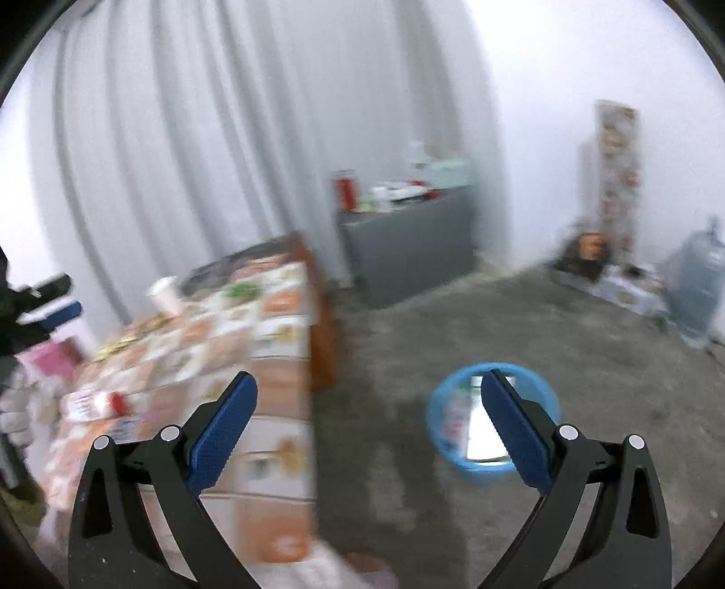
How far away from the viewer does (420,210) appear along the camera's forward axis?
104.5 centimetres

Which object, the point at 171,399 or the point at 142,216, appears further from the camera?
the point at 142,216

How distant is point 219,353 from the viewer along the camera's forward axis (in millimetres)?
378

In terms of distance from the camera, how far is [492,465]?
0.37 metres

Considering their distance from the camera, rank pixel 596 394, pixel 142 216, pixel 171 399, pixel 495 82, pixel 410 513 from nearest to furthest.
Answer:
pixel 171 399, pixel 410 513, pixel 596 394, pixel 495 82, pixel 142 216

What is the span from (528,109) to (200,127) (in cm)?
137.0

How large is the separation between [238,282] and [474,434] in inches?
24.29

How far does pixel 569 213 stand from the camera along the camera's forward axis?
3.664 ft

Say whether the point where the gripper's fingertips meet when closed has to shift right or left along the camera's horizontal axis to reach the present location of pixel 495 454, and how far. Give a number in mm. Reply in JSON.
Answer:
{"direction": "right", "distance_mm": 220}

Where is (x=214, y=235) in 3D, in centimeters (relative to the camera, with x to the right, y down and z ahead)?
(-73.5, -29.6, 112.6)

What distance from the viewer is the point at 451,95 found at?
1018mm

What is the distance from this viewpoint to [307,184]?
1.13 m

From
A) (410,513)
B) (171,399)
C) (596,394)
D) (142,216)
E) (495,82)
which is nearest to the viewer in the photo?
(171,399)

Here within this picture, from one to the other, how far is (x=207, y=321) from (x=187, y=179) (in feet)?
2.90

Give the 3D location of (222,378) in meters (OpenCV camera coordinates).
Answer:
(-0.199, 0.106, 0.323)

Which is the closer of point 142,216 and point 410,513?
point 410,513

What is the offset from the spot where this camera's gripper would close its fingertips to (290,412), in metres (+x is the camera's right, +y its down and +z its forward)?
(-0.093, 0.093, 0.159)

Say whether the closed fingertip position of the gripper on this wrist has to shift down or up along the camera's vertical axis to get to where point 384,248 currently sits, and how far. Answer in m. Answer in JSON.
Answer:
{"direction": "up", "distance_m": 0.237}

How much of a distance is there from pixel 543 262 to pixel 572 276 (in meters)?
0.25

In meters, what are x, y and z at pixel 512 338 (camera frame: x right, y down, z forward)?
(0.481, 0.133, 0.860)

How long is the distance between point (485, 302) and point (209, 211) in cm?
126.6

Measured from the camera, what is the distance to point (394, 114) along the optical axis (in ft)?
3.60

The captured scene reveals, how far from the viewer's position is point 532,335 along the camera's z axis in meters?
0.84

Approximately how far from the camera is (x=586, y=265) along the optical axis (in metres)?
0.82

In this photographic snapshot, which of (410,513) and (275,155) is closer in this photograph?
(410,513)

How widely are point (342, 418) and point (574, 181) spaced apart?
4.881ft

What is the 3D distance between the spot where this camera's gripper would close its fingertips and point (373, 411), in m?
0.70
